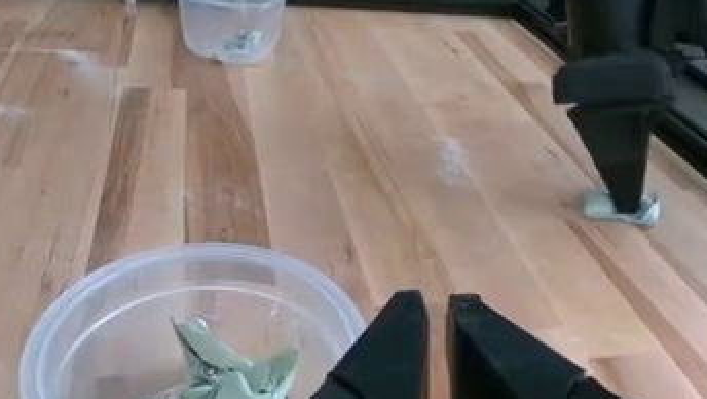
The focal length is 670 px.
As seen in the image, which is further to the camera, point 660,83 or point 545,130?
point 545,130

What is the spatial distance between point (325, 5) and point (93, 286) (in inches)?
21.48

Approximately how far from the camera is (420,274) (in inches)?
13.60

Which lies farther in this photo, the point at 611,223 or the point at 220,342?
the point at 611,223

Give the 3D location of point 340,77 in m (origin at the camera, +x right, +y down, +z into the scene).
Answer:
(-0.010, -0.102, 0.560)

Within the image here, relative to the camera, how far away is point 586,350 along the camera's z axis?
31.0 centimetres

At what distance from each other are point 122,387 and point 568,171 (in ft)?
1.091

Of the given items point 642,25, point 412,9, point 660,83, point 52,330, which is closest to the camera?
point 52,330

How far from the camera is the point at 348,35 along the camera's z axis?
0.648 m

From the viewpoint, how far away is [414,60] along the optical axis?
61.4 cm

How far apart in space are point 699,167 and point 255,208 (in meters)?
0.332

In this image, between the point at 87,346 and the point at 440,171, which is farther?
the point at 440,171

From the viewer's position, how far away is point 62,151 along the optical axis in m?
0.411

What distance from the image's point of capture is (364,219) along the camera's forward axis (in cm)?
38.4

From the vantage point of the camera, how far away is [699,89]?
2.997 meters

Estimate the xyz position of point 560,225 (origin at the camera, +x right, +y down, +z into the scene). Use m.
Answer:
(0.126, 0.016, 0.403)

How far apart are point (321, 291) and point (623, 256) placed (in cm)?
21.8

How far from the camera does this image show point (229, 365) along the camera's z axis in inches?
9.12

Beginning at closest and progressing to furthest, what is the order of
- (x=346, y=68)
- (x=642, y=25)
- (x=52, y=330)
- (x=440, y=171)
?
(x=52, y=330)
(x=642, y=25)
(x=440, y=171)
(x=346, y=68)

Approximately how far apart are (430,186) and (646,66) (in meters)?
0.150

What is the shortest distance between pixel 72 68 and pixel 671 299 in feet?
1.450

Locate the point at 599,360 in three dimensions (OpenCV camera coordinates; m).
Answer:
(0.114, 0.075, 0.304)

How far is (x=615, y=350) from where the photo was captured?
0.312 m
